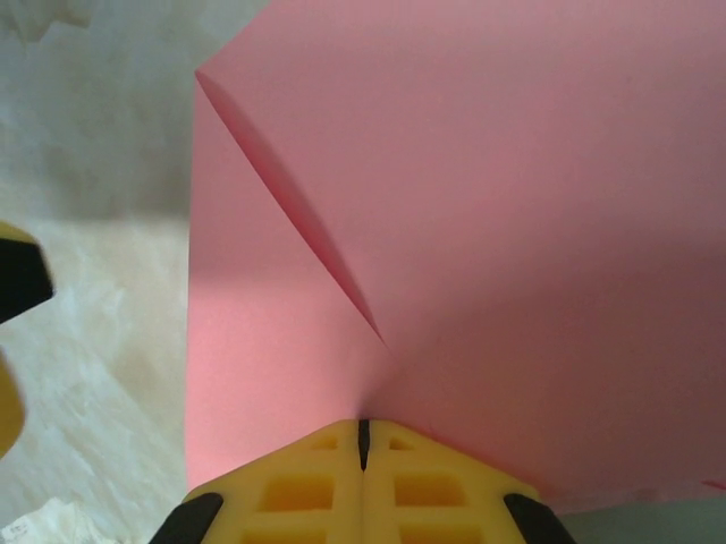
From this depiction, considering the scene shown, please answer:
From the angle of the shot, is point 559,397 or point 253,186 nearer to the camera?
point 559,397

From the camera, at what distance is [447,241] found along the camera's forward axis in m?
0.076

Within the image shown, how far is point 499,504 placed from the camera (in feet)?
0.201

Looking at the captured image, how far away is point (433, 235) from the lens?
0.253 feet

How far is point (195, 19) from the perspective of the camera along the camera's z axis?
9.7 cm

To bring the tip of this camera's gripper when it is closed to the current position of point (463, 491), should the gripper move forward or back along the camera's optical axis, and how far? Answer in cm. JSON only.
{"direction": "back", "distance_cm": 2.6}

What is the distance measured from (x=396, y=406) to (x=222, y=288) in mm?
51

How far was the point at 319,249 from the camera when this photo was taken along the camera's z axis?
0.297 ft

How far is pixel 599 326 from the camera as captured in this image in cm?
6.7

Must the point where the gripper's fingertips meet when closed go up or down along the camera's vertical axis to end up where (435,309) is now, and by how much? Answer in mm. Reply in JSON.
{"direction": "up", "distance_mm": 29}

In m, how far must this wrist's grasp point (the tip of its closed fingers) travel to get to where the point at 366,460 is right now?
0.020

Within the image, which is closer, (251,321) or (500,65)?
(500,65)

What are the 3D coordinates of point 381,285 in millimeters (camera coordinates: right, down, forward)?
(3, 2, 84)

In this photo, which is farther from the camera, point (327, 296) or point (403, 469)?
point (327, 296)

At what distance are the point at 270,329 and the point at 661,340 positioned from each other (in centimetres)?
7.5

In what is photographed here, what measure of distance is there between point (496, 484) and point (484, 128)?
5.4cm

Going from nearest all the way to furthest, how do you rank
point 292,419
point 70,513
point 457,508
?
point 457,508 < point 292,419 < point 70,513

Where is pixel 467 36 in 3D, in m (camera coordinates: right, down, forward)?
(0.016, -0.037, 0.067)

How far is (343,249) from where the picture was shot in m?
0.087

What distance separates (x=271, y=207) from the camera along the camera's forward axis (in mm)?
95

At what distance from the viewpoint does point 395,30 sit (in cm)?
7.3

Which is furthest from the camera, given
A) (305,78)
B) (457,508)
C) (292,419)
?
(292,419)

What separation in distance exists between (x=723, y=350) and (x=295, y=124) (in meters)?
0.079

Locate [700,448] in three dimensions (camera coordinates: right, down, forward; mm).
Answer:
(48, 25, 63)

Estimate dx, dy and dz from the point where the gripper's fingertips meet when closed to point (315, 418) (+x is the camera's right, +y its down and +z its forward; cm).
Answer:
(-1.1, -0.3, 0.7)

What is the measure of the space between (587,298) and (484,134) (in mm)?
29

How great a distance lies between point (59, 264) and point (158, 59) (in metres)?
0.088
